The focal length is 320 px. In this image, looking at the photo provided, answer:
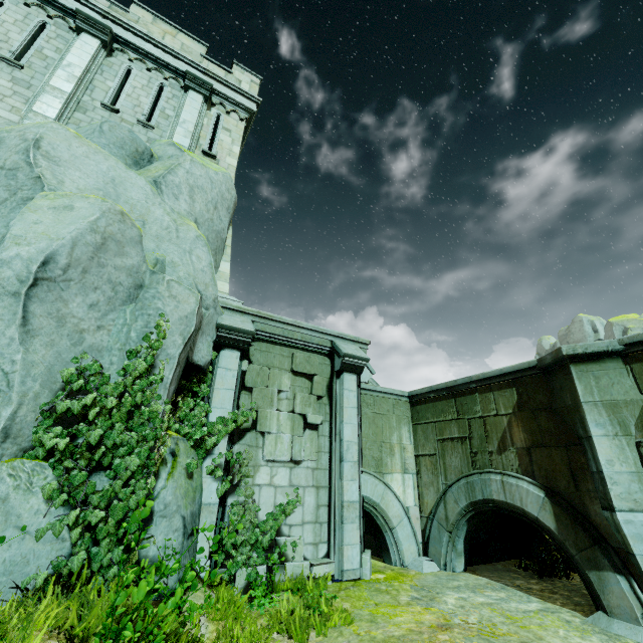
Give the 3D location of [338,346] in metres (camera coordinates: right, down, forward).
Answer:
(0.48, 0.72, 9.34)

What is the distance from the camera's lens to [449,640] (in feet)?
16.0

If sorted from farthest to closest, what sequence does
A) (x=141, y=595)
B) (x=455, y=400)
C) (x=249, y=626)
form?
(x=455, y=400)
(x=249, y=626)
(x=141, y=595)

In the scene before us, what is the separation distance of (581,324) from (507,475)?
136 ft

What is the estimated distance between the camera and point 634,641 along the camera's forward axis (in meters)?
5.13

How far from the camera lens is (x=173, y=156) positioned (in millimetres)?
8781

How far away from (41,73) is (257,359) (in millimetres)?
9862

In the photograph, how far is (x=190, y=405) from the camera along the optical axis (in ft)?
21.8

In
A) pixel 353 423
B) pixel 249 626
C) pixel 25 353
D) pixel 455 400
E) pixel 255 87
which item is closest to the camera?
pixel 25 353

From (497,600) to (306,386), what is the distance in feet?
19.9

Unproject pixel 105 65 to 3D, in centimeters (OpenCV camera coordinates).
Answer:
(-670, -795, 1000)

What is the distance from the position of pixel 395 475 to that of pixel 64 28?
55.1ft

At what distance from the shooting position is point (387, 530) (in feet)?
29.1

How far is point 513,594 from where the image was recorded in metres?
6.92

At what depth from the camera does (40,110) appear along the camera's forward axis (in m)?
8.23

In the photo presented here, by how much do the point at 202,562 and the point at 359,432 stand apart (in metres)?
4.66

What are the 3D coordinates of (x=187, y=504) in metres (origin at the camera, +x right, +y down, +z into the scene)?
(-2.33, 3.18, 5.58)

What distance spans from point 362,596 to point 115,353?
6.65 meters

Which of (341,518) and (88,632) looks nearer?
(88,632)

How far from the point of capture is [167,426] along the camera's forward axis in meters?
5.63

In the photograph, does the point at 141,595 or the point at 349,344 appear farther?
the point at 349,344

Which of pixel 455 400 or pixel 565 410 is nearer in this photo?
pixel 565 410

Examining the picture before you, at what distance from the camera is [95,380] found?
4488mm
